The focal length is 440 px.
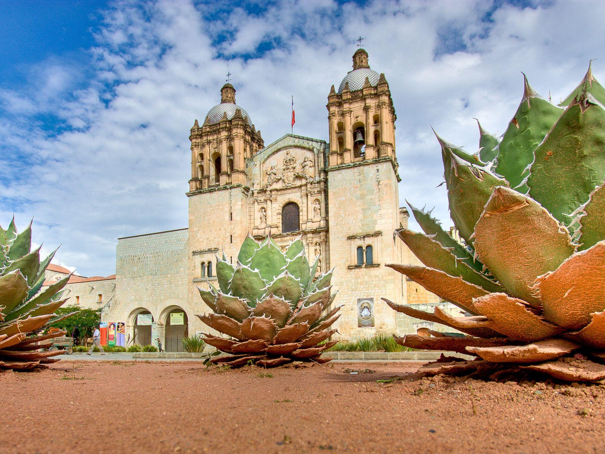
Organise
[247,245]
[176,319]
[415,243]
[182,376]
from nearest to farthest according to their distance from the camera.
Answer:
[415,243], [182,376], [247,245], [176,319]

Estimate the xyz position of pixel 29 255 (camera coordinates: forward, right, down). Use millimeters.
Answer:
(3347, -2096, 222)

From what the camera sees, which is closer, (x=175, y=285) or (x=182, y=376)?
(x=182, y=376)

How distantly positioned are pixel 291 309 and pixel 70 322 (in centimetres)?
2634

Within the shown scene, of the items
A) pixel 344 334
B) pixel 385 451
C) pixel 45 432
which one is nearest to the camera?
pixel 385 451

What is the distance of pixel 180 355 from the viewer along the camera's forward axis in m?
9.49

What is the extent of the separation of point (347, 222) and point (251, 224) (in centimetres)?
548

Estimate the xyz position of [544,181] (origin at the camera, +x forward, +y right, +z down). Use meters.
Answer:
(1.75, 0.96, -0.18)

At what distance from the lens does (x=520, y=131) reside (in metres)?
1.95

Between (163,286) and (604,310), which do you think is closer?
(604,310)

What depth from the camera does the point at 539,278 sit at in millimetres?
1547

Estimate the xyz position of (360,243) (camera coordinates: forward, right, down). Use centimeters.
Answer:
(1944, 255, 75)

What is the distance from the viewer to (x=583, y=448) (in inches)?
43.5

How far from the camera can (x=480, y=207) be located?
1.77 meters

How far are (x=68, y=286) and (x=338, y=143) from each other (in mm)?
20312

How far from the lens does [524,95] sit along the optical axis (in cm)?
196

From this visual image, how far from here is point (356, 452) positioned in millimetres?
1148

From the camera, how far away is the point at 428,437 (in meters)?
1.24

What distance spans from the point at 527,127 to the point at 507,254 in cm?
67

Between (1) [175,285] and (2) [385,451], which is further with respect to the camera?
(1) [175,285]

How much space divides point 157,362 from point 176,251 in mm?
17553

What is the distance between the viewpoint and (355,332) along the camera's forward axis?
18706 millimetres

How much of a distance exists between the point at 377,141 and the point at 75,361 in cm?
1754
